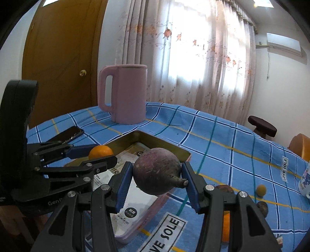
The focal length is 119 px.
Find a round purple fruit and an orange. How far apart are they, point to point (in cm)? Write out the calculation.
Round purple fruit: pixel (156, 172), depth ≈ 9.9 cm
Orange: pixel (100, 152), depth ≈ 15.0 cm
Gap across the image ≈ 7.6 cm
Depth gap = 15.0 - 9.9 = 5.1 cm
Total distance = √(gap across the image² + depth gap²) = √(7.6² + 5.1²) = 9.2 cm
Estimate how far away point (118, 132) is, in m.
0.353
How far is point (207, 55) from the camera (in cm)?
107.1
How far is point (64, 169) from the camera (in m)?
0.086
